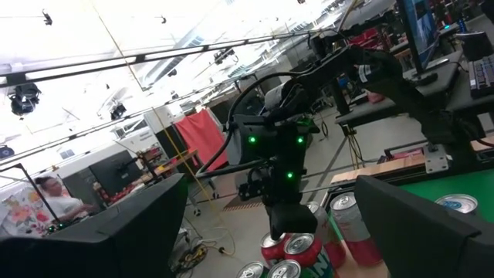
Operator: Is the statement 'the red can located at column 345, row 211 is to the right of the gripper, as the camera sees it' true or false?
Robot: true
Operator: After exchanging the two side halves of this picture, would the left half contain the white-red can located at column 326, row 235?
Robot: yes
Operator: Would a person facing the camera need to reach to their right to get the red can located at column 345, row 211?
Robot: no
